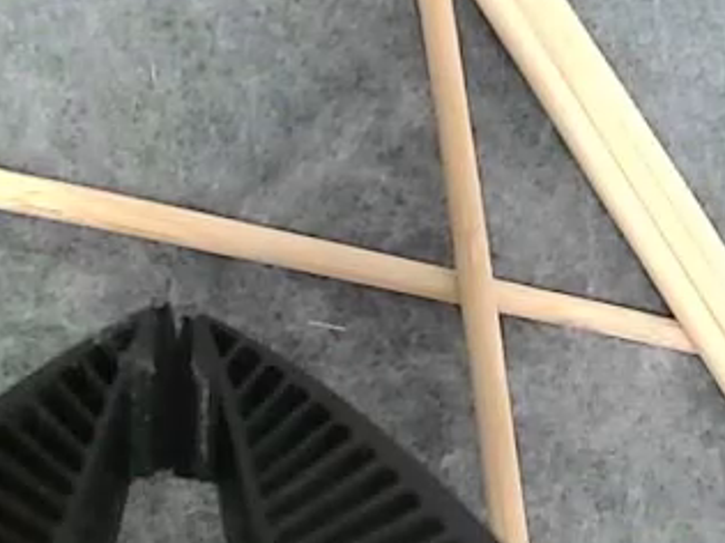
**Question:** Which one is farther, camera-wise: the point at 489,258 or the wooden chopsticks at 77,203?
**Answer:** point at 489,258

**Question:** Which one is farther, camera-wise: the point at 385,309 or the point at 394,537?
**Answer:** point at 385,309

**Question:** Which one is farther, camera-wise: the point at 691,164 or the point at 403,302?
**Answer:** point at 691,164

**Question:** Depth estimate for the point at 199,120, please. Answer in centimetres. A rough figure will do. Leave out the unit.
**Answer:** 16

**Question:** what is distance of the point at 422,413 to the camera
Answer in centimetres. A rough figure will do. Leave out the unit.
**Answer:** 17

